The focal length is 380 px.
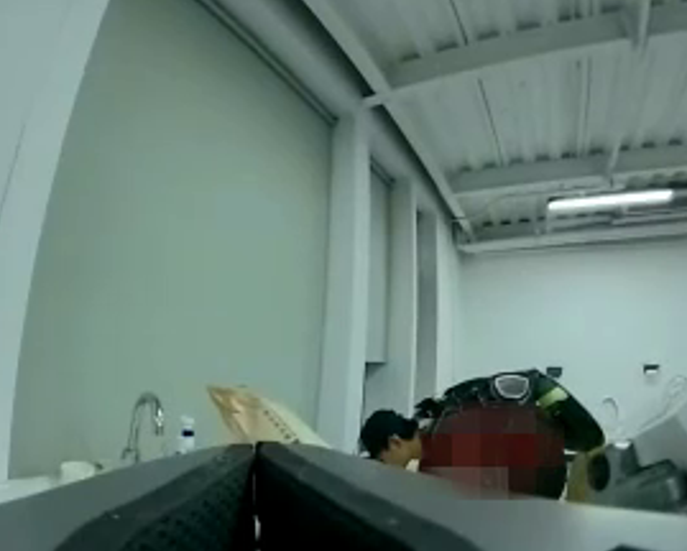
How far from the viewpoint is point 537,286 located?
3851mm

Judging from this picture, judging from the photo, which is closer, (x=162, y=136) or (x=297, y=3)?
(x=162, y=136)

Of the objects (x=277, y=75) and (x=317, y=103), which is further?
(x=317, y=103)

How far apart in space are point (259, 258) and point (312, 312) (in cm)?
48.5

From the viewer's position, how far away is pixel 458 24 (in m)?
1.835

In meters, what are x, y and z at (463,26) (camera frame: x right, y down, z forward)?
(0.682, -1.293, 1.847)

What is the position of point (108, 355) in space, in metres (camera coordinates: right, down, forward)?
(-0.619, 0.223, 0.891)

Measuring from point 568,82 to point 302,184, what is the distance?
1.827 m

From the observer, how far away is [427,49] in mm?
2041

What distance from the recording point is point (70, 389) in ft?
2.557

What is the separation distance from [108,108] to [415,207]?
2410 mm

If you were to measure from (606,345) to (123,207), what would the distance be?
13.710 ft

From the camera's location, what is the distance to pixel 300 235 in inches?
72.26

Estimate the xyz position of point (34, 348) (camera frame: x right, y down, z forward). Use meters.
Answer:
(-0.709, 0.179, 0.706)

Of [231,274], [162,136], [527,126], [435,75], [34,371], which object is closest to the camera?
[34,371]

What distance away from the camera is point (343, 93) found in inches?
79.98

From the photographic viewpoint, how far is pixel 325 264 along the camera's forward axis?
2.057 metres

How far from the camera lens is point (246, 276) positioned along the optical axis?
144.9 cm

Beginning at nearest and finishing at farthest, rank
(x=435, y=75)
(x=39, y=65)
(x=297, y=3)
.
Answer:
1. (x=39, y=65)
2. (x=297, y=3)
3. (x=435, y=75)

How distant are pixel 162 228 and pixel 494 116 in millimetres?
2431

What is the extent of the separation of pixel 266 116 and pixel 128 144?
0.805 meters

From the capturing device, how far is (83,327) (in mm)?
829
